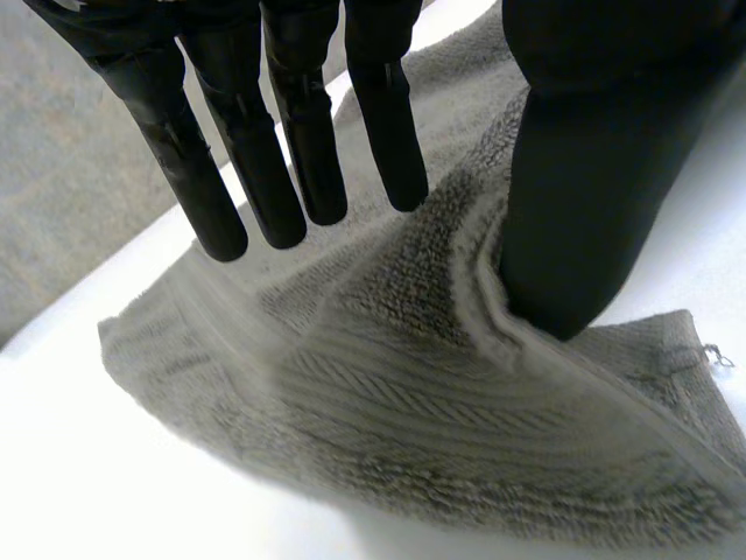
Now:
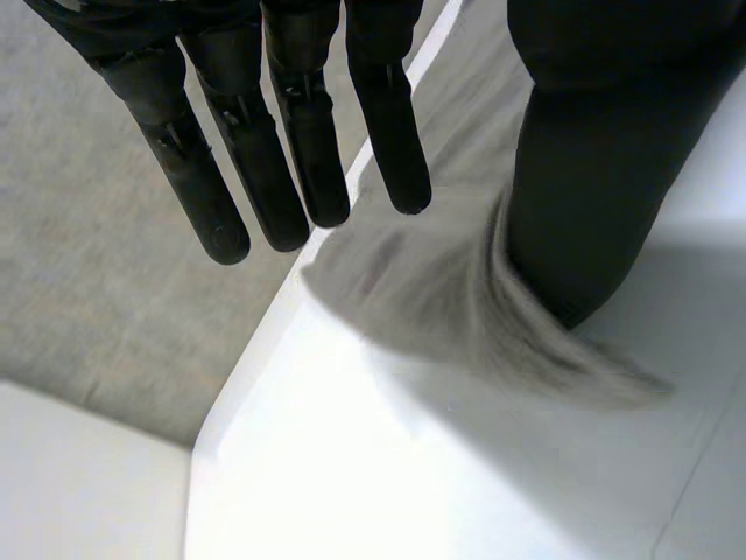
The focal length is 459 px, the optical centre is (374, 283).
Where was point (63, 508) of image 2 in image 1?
out of view
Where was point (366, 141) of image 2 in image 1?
hidden
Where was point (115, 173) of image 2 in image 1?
[0, 61]
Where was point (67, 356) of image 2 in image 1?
out of view
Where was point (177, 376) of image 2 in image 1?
[8, 277]
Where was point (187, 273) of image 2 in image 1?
[50, 186]
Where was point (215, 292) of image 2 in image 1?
[75, 212]
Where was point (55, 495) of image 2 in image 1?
out of view
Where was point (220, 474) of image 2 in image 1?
[13, 384]
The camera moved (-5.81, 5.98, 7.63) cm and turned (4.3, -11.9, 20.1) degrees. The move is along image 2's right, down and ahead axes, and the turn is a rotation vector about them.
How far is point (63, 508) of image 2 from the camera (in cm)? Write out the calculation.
Same point in image 1: out of view, so can't triangulate
Depth ≈ 39.6 cm
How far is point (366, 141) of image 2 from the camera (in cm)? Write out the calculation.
Same point in image 1: hidden, so can't triangulate
Depth ≈ 61.3 cm
